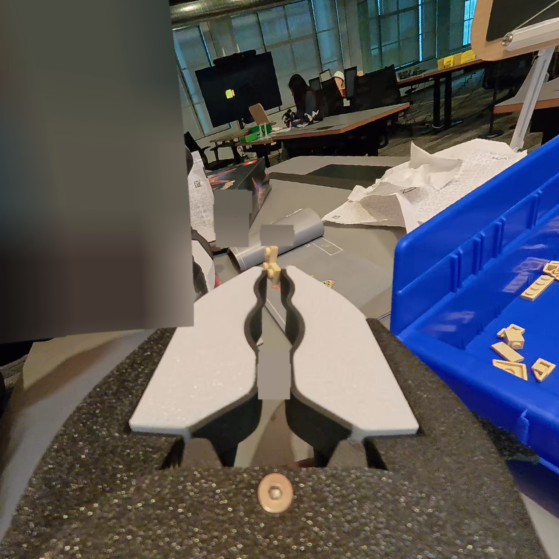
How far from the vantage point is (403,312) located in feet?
0.52

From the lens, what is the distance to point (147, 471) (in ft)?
0.18

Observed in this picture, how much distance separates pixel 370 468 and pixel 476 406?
0.11 metres

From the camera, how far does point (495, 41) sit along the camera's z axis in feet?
1.35

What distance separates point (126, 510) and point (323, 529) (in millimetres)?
32

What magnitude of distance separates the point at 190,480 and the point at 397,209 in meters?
0.39

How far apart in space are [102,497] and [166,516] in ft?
0.05

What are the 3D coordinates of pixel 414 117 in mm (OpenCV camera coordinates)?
(2275, -2726, 5122)

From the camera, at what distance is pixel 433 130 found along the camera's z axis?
14.569ft

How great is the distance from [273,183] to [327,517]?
2.625 ft

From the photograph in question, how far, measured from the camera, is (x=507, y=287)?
21.5cm

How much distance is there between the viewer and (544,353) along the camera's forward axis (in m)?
0.18

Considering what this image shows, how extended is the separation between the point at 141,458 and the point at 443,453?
6.1 centimetres

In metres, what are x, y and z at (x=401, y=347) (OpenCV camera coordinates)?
(0.035, 0.020, 0.085)

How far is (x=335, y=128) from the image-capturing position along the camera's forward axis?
8.036 ft

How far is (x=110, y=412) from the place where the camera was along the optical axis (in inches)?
2.52

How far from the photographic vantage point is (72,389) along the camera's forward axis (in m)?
0.28

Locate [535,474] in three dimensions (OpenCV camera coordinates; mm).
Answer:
(120, 92, 136)
